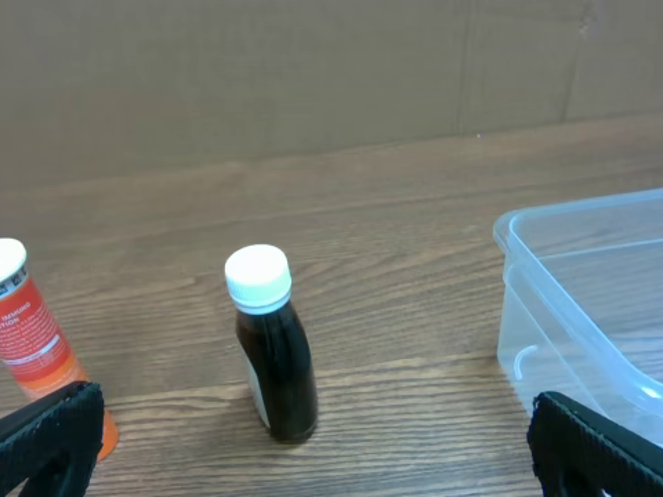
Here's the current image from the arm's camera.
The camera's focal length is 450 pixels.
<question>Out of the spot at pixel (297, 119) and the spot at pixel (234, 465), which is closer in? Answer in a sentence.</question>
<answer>Measured from the camera, the closer of the spot at pixel (297, 119) and the spot at pixel (234, 465) is the spot at pixel (234, 465).</answer>
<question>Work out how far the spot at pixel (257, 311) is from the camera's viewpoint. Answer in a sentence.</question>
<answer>In this image, the depth of the spot at pixel (257, 311) is roughly 203 mm.</answer>
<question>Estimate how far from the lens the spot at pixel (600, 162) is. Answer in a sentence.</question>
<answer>The spot at pixel (600, 162) is at a depth of 512 mm.</answer>
